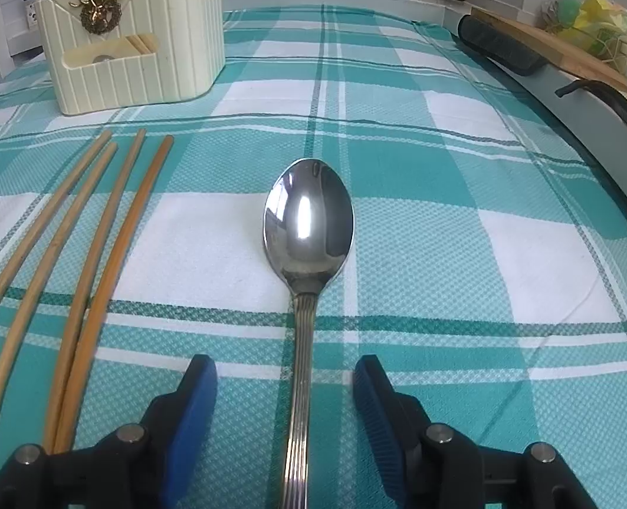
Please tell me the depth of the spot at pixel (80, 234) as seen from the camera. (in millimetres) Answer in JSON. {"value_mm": 158}
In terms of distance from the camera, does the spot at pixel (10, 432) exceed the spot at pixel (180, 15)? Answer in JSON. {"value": false}
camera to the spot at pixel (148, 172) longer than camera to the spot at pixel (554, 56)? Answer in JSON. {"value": false}
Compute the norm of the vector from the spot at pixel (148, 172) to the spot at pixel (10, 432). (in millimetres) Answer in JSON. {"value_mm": 155}
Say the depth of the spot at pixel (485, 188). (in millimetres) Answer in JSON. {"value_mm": 204}
